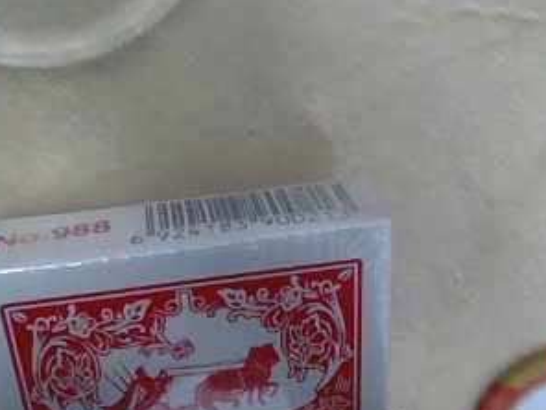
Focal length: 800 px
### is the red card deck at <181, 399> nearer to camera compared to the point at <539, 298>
yes

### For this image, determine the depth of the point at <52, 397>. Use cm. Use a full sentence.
The point at <52, 397> lies at roughly 12.2 centimeters from the camera.

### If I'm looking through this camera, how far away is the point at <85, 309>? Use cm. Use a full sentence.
Looking through the camera, the point at <85, 309> is about 11.7 centimeters away.

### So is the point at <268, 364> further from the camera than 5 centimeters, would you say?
yes

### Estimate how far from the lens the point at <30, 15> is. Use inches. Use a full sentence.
The distance from the camera to the point at <30, 15> is 4.8 inches.

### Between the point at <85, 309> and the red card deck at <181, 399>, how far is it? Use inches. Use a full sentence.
Measured in 3D, the distance from the red card deck at <181, 399> to the point at <85, 309> is 0.9 inches.

